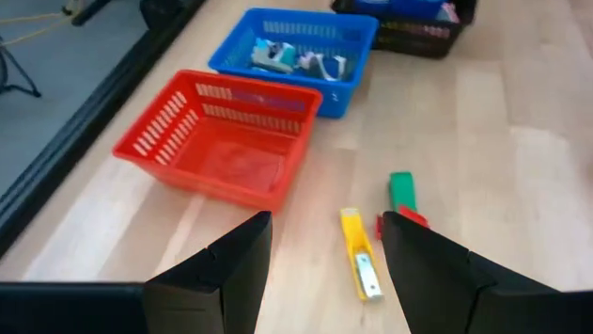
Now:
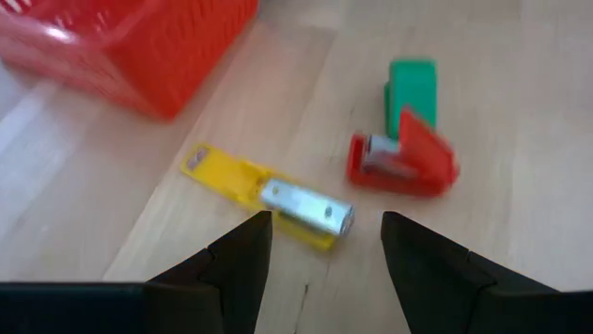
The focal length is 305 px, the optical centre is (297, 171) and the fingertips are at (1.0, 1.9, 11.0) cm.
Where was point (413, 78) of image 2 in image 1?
[402, 182]
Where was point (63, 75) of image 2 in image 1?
[208, 192]
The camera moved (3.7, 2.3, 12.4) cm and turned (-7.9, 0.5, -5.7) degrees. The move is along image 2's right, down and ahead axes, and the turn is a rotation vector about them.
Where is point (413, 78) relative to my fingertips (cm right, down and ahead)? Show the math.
Same point in image 1: (402, 182)
Lens distortion: small
Without the rotation = (402, 182) rotated by (7.9, -0.5, 5.7) degrees = (400, 150)
Parallax in y = 150 − 78 = 72 px
Pixels from centre = 150 − 171 = -21 px
Depth = (focal length × move down − pixels from centre × move ahead) / parallax = (305 × 2.3 − (-21) × 12.4) / 72 = (701.5 − (-260.4)) / 72 = 961.9 / 72 = 13.4 cm
Right of the camera = (x − centre x) × depth / focal length = (413 − 297) × 13.4 / 305 = 5.1 cm
Down from the camera = (y − centre y) × depth / focal length = (78 − 171) × 13.4 / 305 = -4.1 cm
Offset = (right, down, depth) − fingertips = (5.1, -4.1, 13.4) − (1.0, 1.9, 11.0) = (4.1, -6.0, 2.4) cm
Between the fingers? no
